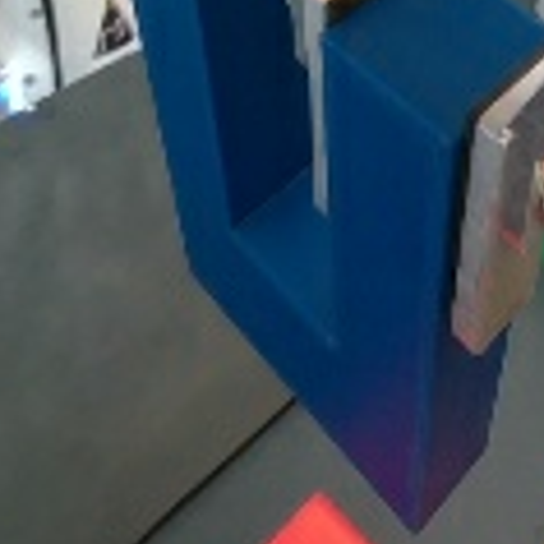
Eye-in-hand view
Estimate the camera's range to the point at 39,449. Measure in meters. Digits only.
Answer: 0.443
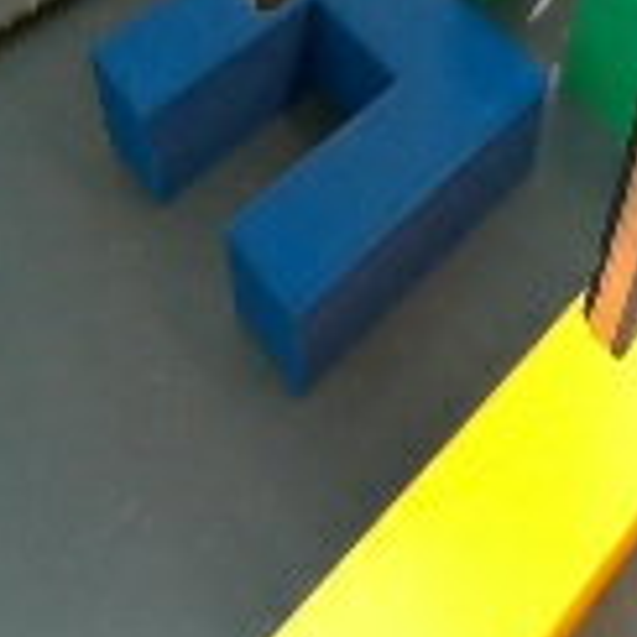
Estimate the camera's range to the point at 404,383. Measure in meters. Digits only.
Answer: 0.232
